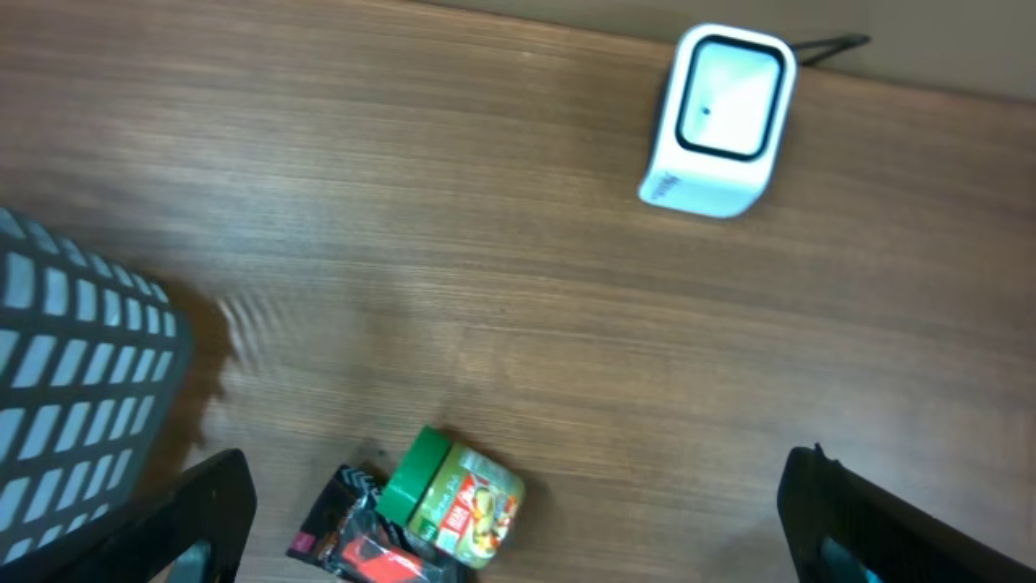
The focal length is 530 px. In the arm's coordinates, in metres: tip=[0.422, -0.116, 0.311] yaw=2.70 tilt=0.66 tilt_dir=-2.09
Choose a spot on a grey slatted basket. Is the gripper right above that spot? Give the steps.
Grey slatted basket: pixel (94, 334)
Spot straight below the gripper: (490, 419)
Offset right in the picture: about -0.213 m
Offset up in the picture: about 0.045 m
Picture right, in the arm's axes = (cos(yaw), sin(yaw)) = (cos(2.70), sin(2.70)) = (-0.904, 0.427)
Picture up, in the arm's axes = (-sin(yaw), cos(yaw)) = (-0.427, -0.904)
Move = offset right * picture right + offset up * picture up = -0.213 * (-0.904, 0.427) + 0.045 * (-0.427, -0.904) = (0.173, -0.132) m
Target = tip + move = (0.422, -0.116) + (0.173, -0.132) = (0.595, -0.248) m
Length of the move = sqrt(0.173^2 + (-0.132)^2) = 0.218 m
Lined up (within 0.02 m)? 0.218 >= 0.02, so no
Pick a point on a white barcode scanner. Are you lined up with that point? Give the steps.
White barcode scanner: pixel (732, 78)
Spot straight below the gripper: (490, 419)
Offset right in the picture: about 0.171 m
Offset up in the picture: about 0.250 m
Picture right, in the arm's axes = (cos(yaw), sin(yaw)) = (cos(2.70), sin(2.70)) = (-0.904, 0.427)
Picture up, in the arm's axes = (-sin(yaw), cos(yaw)) = (-0.427, -0.904)
Move = offset right * picture right + offset up * picture up = 0.171 * (-0.904, 0.427) + 0.250 * (-0.427, -0.904) = (-0.261, -0.153) m
Target = tip + move = (0.422, -0.116) + (-0.261, -0.153) = (0.161, -0.269) m
Length of the move = sqrt((-0.261)^2 + (-0.153)^2) = 0.303 m
Lined up (within 0.02 m)? 0.303 >= 0.02, so no
